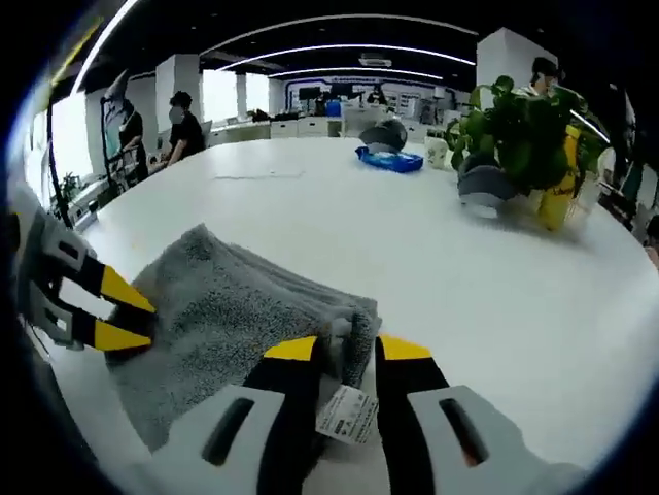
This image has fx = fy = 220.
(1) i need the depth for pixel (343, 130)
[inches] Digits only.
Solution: 98.5
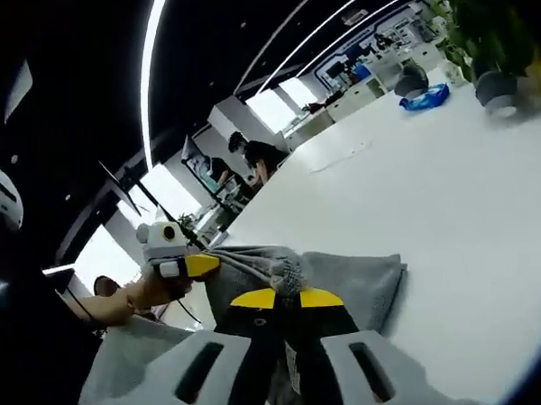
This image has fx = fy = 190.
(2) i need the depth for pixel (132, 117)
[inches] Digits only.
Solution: 93.4
